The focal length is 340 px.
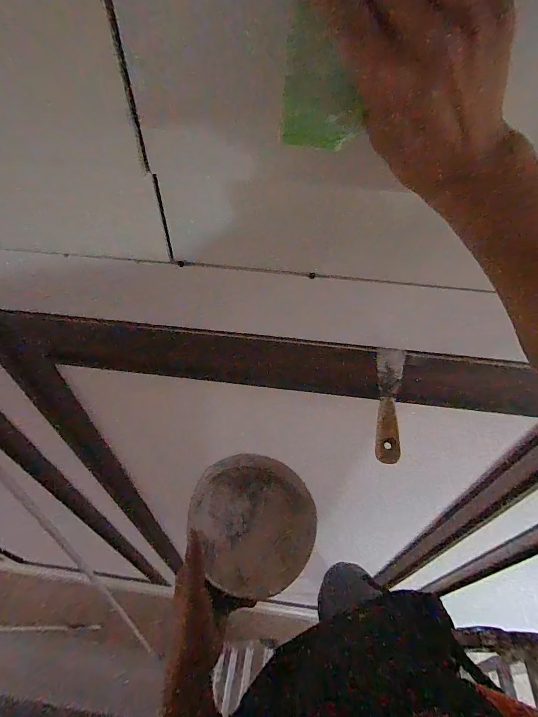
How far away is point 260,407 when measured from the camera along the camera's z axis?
0.677 metres

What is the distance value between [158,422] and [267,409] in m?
0.206

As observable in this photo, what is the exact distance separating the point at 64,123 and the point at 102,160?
4.3 cm

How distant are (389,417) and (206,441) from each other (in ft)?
1.191

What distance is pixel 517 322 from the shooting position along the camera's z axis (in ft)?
0.874

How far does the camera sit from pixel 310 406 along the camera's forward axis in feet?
2.221

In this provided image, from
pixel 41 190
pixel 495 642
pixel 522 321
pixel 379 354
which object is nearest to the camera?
pixel 522 321

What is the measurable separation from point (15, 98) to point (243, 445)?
0.567 metres

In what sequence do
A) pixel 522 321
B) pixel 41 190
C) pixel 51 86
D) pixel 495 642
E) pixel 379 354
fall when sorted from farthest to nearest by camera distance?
pixel 495 642 > pixel 379 354 > pixel 41 190 > pixel 51 86 > pixel 522 321

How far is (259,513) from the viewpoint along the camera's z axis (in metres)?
0.487

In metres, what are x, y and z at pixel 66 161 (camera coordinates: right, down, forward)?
(-0.198, -0.193, 0.334)

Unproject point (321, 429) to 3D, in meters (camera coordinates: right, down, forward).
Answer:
(0.104, 0.139, 0.671)

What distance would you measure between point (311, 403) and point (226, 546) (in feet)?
0.998

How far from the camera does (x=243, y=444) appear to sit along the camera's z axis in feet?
2.184

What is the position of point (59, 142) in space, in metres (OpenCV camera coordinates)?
(-0.199, -0.205, 0.325)

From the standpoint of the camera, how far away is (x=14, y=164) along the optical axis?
0.992ft

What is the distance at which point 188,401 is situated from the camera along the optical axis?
2.093 feet

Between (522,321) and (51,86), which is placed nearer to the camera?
(522,321)

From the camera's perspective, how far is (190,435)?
636mm

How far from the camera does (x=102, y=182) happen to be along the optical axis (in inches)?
14.43

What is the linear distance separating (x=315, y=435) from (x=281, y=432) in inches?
2.62

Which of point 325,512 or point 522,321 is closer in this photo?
point 522,321

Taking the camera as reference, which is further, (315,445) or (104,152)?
(315,445)
